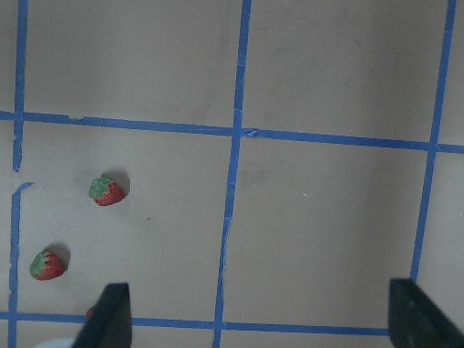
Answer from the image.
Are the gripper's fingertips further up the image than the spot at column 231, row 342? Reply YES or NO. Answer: YES.
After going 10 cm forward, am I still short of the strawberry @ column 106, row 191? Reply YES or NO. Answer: YES
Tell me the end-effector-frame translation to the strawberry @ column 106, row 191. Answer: Shift 14.3 cm left, 3.2 cm down and 29.7 cm forward.
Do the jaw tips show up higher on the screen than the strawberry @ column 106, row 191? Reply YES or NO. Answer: NO.
